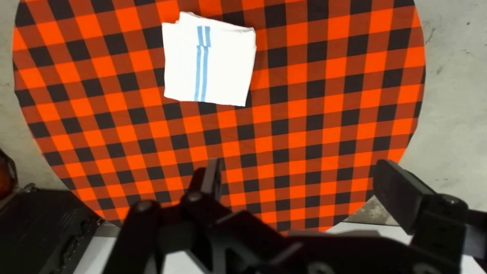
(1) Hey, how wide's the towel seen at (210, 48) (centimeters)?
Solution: 17 centimeters.
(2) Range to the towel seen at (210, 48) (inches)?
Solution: 21 inches.
